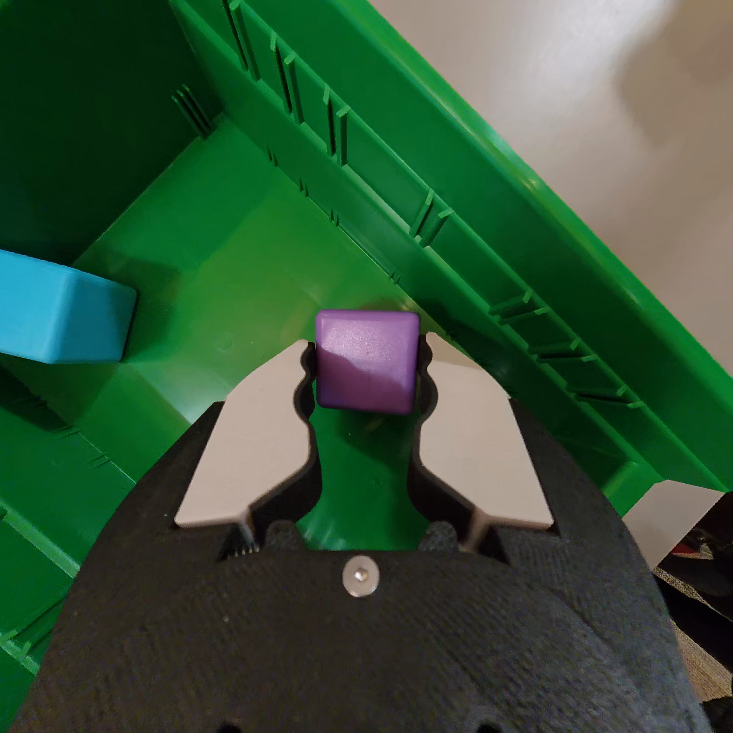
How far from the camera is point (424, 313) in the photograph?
0.18m

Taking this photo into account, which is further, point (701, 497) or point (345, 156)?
point (701, 497)

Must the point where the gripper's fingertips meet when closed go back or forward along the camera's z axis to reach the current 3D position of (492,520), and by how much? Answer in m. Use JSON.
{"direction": "back", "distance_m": 0.082}

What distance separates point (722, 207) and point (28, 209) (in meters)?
0.37

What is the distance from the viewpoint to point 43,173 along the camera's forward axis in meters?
0.13

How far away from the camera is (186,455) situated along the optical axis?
75mm

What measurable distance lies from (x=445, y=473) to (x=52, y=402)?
0.21 m

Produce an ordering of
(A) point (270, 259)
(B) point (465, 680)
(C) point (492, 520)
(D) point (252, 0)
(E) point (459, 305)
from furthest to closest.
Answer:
(A) point (270, 259)
(E) point (459, 305)
(D) point (252, 0)
(C) point (492, 520)
(B) point (465, 680)

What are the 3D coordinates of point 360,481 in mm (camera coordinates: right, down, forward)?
(-4, 67, 179)

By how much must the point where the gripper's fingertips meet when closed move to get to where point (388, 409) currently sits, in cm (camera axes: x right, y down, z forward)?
(1.0, 2.7, -1.8)

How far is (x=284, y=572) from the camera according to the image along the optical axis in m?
0.05

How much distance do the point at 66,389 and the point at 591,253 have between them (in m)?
0.24

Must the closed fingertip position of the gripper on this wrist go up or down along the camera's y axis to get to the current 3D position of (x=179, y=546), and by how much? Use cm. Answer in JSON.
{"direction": "down", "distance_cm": 4.3}

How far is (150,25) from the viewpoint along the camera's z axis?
12.4cm

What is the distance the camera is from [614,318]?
0.09 metres

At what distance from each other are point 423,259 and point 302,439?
0.311 ft

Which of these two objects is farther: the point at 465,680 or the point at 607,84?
the point at 607,84

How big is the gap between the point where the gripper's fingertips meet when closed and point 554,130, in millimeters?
174

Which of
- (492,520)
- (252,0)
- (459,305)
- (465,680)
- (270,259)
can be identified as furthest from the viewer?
(270,259)

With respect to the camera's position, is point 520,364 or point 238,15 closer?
point 238,15

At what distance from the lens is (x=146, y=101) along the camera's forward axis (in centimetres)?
14.1

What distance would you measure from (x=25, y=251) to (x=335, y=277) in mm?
148

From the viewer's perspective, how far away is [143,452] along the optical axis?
17.2 centimetres

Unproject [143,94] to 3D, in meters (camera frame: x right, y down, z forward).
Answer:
(-0.101, -0.123, 0.139)

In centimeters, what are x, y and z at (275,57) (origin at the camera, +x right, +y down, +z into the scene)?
(-3.0, -10.3, 10.2)

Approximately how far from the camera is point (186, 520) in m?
0.06

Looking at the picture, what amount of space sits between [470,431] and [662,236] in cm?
20.5
